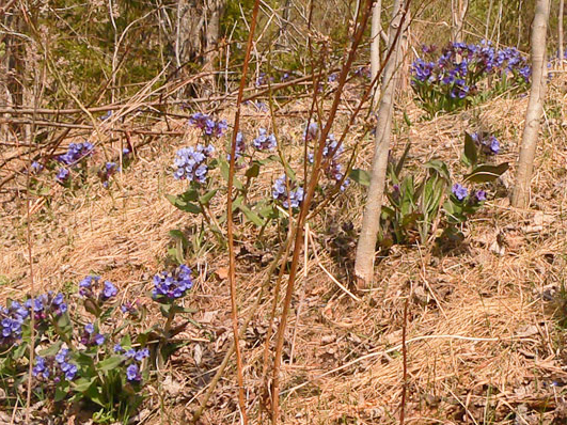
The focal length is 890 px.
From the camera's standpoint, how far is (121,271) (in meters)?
4.02

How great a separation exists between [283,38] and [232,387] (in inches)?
161

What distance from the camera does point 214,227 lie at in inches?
149

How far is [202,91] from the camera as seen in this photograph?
21.7 feet

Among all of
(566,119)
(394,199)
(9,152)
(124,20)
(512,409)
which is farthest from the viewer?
(124,20)

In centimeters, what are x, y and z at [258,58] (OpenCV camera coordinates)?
(-9, -58, 339)

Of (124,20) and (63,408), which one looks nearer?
(63,408)

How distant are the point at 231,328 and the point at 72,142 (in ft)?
8.29

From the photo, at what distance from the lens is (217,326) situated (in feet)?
10.9

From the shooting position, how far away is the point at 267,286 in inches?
127

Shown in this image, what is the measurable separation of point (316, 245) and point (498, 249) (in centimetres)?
72

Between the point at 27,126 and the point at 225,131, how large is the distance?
1795 millimetres

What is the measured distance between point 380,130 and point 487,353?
83 cm

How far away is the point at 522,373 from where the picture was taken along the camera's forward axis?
108 inches

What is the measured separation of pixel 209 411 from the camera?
9.47 feet

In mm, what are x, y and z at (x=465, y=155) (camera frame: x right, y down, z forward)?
(781, -246, 3769)

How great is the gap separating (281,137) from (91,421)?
2.29 m

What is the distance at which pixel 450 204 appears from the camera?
135 inches

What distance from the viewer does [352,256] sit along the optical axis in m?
3.59

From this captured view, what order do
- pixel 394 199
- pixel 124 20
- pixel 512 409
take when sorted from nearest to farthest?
1. pixel 512 409
2. pixel 394 199
3. pixel 124 20

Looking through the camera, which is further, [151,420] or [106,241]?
[106,241]

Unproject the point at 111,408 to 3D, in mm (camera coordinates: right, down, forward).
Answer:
(-545, 631, 2950)

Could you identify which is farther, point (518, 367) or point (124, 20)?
point (124, 20)
